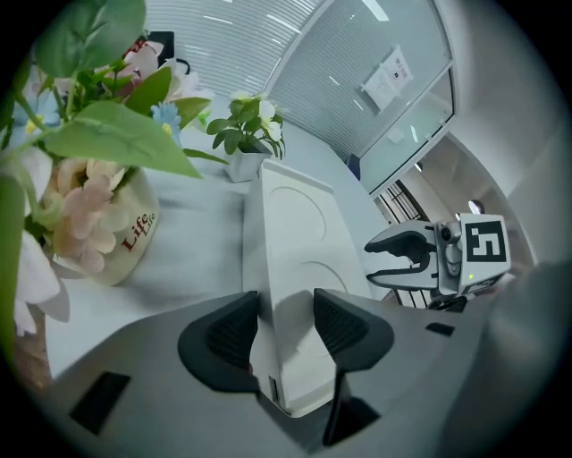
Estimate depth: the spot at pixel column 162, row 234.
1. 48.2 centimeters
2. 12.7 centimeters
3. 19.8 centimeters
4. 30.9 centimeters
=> 2
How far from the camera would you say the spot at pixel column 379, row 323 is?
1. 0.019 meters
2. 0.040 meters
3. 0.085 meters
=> 2
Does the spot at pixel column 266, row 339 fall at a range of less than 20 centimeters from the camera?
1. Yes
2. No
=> 1
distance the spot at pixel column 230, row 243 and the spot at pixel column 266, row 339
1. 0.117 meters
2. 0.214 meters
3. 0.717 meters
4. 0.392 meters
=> 1
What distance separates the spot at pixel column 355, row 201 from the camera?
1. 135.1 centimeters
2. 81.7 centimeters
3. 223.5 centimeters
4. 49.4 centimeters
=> 4
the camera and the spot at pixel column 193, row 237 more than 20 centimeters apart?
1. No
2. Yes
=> 1
